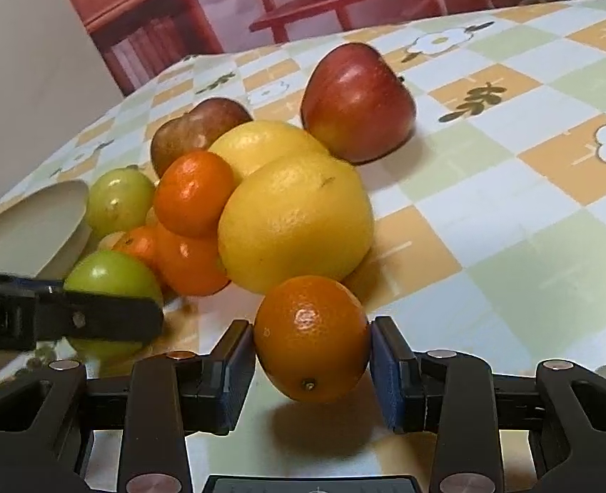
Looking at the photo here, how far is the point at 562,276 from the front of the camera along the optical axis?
171 mm

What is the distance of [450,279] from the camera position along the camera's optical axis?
0.20 m

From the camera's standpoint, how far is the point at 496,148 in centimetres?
24.8

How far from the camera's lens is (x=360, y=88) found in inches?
9.81

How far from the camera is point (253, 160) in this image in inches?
9.52

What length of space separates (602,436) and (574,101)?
0.778 feet

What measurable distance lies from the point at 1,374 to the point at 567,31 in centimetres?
43.4

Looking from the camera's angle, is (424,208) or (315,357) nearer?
(315,357)

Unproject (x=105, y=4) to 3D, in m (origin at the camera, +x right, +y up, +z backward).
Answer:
(-0.361, 0.430, -0.847)

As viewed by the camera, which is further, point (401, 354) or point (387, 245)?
point (387, 245)

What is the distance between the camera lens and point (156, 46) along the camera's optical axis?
35.65 inches

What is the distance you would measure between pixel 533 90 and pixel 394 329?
0.22 meters

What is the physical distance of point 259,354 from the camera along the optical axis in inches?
5.44

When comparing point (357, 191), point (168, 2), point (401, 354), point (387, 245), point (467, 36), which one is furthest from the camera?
point (168, 2)

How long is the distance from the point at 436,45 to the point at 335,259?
271mm

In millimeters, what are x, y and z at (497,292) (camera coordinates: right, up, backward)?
(68, -17, -180)

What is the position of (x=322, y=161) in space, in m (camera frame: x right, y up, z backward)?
(0.007, 0.032, -0.201)

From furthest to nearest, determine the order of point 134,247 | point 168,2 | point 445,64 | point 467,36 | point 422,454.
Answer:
point 168,2, point 467,36, point 445,64, point 134,247, point 422,454

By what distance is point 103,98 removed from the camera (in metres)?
1.23

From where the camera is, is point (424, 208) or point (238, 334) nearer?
point (238, 334)

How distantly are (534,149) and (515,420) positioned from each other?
180 millimetres

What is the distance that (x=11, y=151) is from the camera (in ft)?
4.16

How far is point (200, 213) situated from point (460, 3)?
0.93 meters
